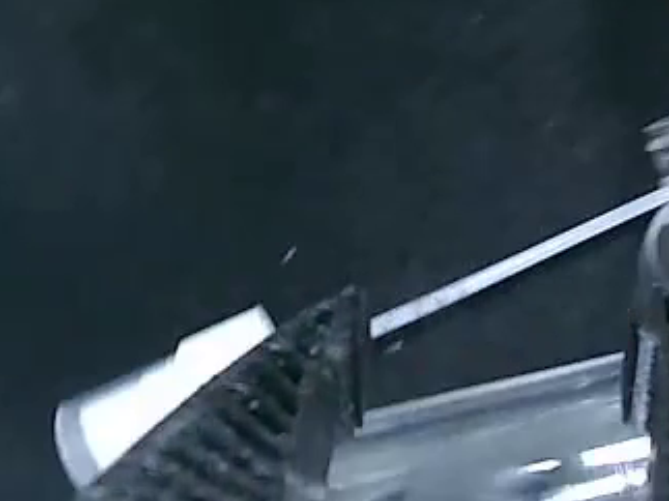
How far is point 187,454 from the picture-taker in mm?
104

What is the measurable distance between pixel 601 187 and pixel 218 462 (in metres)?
0.12

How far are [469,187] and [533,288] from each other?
25mm

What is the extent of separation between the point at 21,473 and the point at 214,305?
50 mm

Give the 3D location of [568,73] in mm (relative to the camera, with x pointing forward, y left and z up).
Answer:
(193, -49, 37)

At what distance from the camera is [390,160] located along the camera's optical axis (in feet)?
0.64

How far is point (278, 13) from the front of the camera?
19.2 centimetres

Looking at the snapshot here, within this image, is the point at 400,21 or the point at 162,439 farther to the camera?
the point at 400,21

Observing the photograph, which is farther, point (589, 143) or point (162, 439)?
point (589, 143)

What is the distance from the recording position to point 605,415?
190 millimetres

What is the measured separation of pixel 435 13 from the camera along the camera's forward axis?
192 mm

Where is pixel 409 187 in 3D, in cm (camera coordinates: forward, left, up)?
(19.4, -1.5, 1.3)

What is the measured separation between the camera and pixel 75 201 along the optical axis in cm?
19.6

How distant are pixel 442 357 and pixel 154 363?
0.06m

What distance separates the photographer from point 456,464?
0.19 metres

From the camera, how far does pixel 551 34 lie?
19.2 cm

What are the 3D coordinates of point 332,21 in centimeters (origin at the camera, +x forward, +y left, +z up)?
(19.3, 0.1, 4.7)

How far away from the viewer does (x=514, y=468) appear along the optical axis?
0.624ft

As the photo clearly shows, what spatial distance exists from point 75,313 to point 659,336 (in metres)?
0.12

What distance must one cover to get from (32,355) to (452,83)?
10.0 centimetres

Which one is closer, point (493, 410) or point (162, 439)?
point (162, 439)
